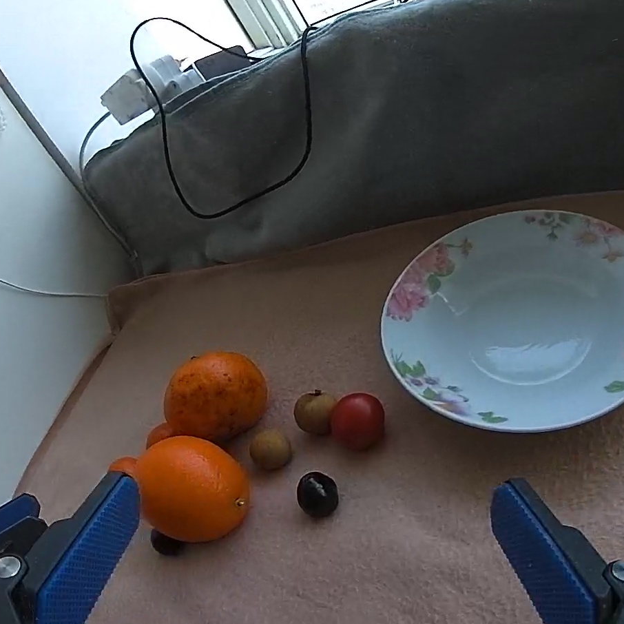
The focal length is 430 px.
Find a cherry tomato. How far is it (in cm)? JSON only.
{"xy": [357, 418], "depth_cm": 23.6}
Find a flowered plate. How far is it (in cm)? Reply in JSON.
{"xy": [529, 322], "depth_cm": 24.0}
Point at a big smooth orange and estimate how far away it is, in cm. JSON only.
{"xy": [192, 487], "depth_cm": 21.7}
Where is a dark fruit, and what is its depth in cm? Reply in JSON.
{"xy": [318, 496], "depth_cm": 21.8}
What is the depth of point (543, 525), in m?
0.079
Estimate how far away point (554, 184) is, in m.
0.276
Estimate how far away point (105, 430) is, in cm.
38.7
